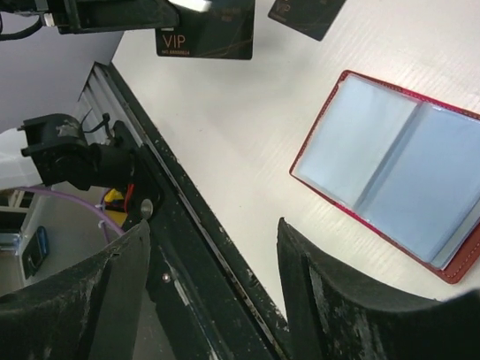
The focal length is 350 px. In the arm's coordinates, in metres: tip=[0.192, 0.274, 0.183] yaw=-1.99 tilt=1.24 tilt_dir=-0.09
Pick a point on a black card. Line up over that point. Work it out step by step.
Black card: pixel (216, 29)
Going straight down, the gripper lands at: (371, 246)
Offset right in the picture ≈ -0.067 m
Offset up in the picture ≈ 0.174 m
Picture right, in the arm's axes = (cos(yaw), sin(yaw)) = (cos(-1.99), sin(-1.99)) = (-0.407, -0.913)
Picture up, in the arm's axes = (-sin(yaw), cos(yaw)) = (0.913, -0.407)
Move = offset right × picture right + offset up × picture up = -0.067 × (-0.407, -0.913) + 0.174 × (0.913, -0.407) = (0.186, -0.010) m
Goal = tip + move = (0.192, 0.274) + (0.186, -0.010) = (0.378, 0.264) m
Distance to move = √(0.186² + (-0.010)²) = 0.186 m
Lined up before the move (within 0.02 m)? 0.186 ≥ 0.02, so no
